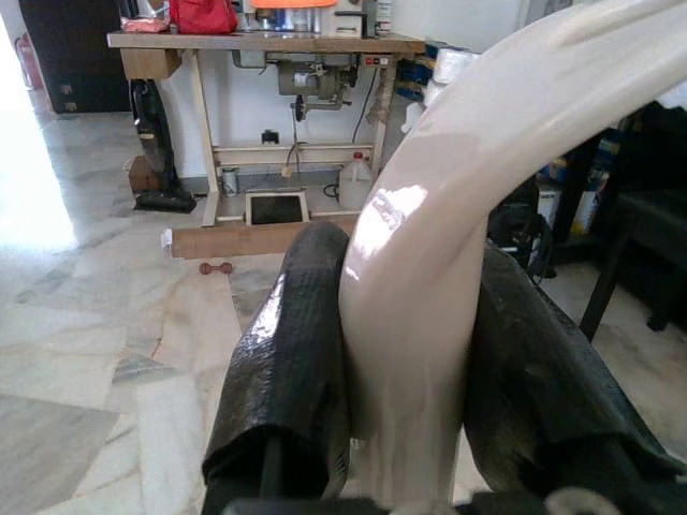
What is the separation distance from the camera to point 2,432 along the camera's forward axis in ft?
3.002

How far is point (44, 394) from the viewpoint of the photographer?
0.997m

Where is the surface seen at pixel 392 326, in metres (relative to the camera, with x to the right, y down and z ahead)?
(0.007, 0.011, 0.062)

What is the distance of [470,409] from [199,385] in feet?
3.520

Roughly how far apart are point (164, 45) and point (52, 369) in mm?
953

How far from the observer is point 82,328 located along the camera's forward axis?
1187 mm

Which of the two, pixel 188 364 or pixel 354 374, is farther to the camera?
pixel 188 364

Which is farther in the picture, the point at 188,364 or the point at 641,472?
the point at 188,364

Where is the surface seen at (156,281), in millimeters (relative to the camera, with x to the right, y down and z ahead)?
(-602, 102, 1383)

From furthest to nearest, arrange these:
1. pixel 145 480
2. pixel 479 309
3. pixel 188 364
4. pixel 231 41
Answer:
pixel 231 41
pixel 188 364
pixel 145 480
pixel 479 309

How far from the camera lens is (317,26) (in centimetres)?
148.2

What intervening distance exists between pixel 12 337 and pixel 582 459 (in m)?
1.440

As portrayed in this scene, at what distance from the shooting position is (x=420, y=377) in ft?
0.214

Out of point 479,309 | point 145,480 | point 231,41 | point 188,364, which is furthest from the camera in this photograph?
point 231,41

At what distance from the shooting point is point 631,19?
67 millimetres

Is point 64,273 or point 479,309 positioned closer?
point 479,309

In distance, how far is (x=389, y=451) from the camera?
0.071 metres

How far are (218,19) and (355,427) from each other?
151.6 centimetres

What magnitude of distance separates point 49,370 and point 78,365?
0.210 ft

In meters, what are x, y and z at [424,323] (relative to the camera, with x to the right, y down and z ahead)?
(0.012, 0.011, 0.062)

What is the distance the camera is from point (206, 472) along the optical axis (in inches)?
2.83

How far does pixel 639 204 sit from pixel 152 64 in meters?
1.373

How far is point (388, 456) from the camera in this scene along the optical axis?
0.236 ft
